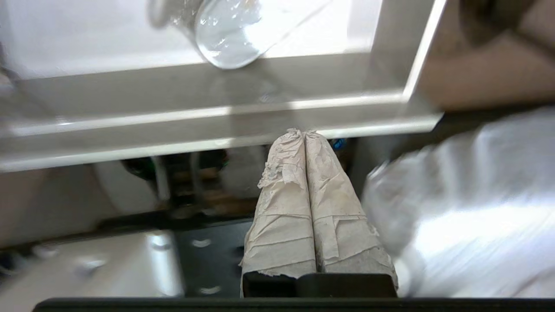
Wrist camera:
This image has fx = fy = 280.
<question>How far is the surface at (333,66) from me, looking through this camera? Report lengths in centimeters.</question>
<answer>50 centimeters</answer>
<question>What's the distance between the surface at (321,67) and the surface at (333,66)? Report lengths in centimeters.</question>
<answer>2 centimeters</answer>
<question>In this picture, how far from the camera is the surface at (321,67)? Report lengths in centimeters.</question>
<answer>50 centimeters</answer>
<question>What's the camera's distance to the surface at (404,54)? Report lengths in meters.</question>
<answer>0.44 meters</answer>
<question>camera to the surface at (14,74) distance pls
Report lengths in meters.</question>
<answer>0.46 meters</answer>
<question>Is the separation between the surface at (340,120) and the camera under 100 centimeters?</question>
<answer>Yes</answer>
